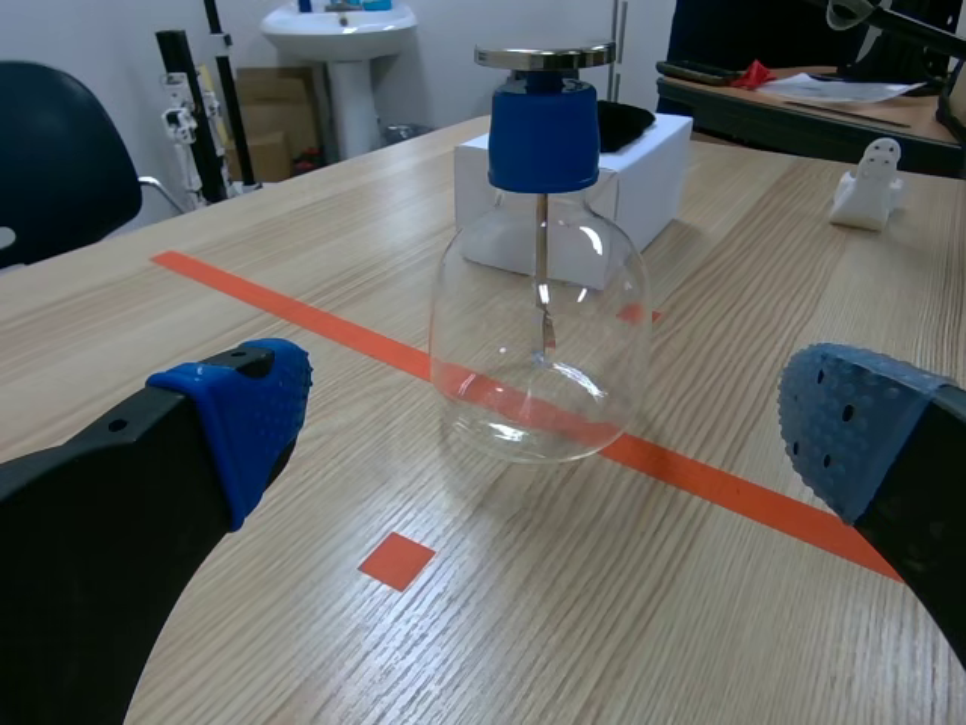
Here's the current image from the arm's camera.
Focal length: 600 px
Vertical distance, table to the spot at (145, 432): 13 cm
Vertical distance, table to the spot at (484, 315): 7 cm
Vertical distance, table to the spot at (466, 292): 7 cm
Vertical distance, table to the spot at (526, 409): 3 cm
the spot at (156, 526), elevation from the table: 11 cm
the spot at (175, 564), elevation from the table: 11 cm
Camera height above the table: 17 cm
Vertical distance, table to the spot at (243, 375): 12 cm
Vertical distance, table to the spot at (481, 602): 0 cm
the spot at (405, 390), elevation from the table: 0 cm
